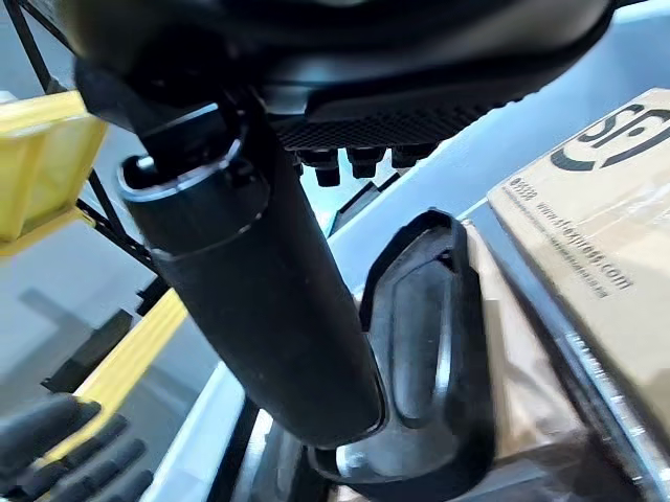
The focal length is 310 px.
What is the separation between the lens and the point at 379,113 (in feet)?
0.21

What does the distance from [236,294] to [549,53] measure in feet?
0.22

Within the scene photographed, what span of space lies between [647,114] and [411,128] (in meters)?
0.23

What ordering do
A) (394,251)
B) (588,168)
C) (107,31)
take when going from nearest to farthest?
(107,31) < (588,168) < (394,251)

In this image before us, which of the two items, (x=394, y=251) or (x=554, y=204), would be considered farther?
(x=394, y=251)

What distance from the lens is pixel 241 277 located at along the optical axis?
63 millimetres

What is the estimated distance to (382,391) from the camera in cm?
10.3

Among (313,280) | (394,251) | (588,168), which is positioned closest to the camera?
(313,280)

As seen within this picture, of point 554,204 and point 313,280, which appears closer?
point 313,280

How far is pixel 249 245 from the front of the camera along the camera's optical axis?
6.1 centimetres

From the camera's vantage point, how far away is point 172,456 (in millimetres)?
317

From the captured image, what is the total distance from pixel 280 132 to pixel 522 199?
221mm

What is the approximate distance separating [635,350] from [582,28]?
12.8 cm

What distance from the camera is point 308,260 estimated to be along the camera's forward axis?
70mm

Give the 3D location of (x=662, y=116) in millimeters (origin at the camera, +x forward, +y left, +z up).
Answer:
(187, -199, 86)

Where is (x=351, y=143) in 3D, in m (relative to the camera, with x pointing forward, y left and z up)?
(0.076, -0.004, 0.028)

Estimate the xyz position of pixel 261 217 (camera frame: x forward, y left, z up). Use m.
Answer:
(0.060, 0.014, 0.008)

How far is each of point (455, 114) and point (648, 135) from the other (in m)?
0.21

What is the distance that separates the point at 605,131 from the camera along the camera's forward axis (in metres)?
0.22

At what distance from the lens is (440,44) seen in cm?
4.7

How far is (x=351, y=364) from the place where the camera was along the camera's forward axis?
85 mm

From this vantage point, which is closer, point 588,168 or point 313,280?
point 313,280

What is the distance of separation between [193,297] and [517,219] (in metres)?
0.22
